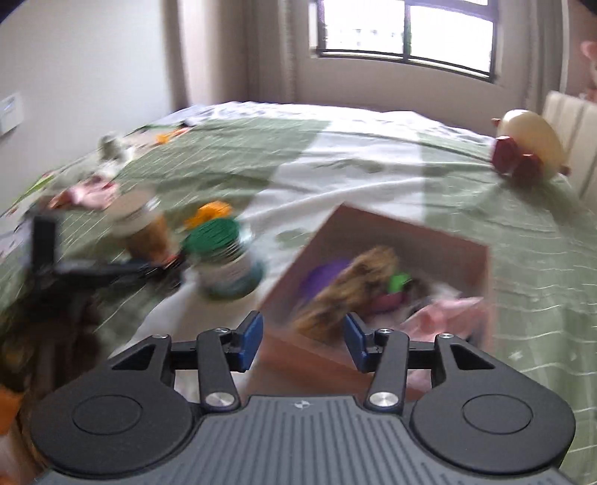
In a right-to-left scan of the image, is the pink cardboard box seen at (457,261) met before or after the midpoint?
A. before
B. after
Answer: A. before
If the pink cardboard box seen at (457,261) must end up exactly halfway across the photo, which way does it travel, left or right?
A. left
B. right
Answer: A. left
